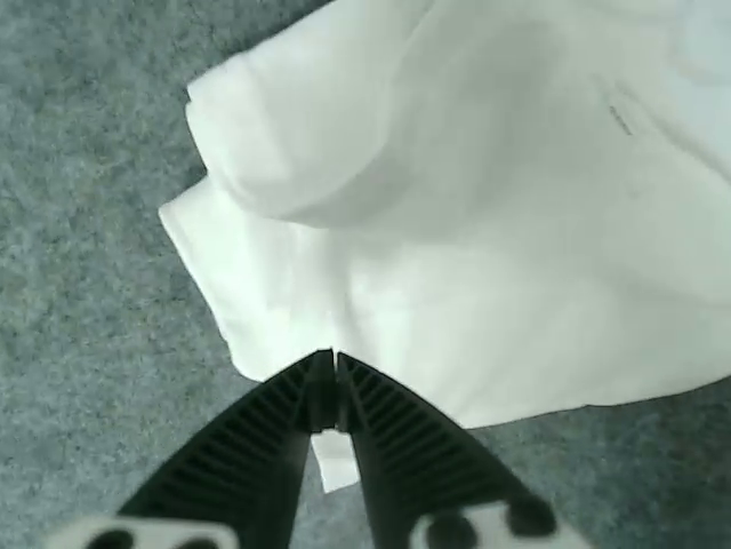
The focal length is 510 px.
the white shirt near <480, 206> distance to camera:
17 cm
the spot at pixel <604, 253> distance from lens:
17 cm
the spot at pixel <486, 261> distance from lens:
17 cm
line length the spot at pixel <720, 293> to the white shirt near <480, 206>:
8 cm
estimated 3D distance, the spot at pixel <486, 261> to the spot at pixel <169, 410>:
13 cm
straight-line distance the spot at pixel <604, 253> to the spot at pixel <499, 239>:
3 cm
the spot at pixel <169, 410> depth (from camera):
20 cm
